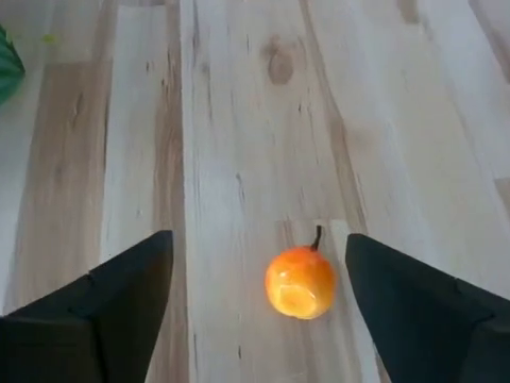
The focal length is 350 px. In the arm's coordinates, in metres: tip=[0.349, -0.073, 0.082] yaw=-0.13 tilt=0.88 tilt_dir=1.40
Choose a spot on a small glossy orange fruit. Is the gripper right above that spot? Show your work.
Small glossy orange fruit: pixel (299, 282)
Going straight down, the gripper lands at: (246, 303)
Error right in the image: about 0.021 m
Error up in the image: about 0.004 m
Image right, in the arm's axes = (cos(yaw), sin(yaw)) = (cos(-0.13), sin(-0.13)) = (0.992, -0.130)
Image up, in the arm's axes = (-sin(yaw), cos(yaw)) = (0.130, 0.992)
Move = error right * image right + error up * image up = 0.021 * (0.992, -0.130) + 0.004 * (0.130, 0.992) = (0.021, 0.001) m
Goal = tip + move = (0.349, -0.073) + (0.021, 0.001) = (0.370, -0.072) m
Length of the move = sqrt(0.021^2 + 0.001^2) = 0.021 m
Lined up (within 0.02 m)? 0.021 >= 0.02, so no
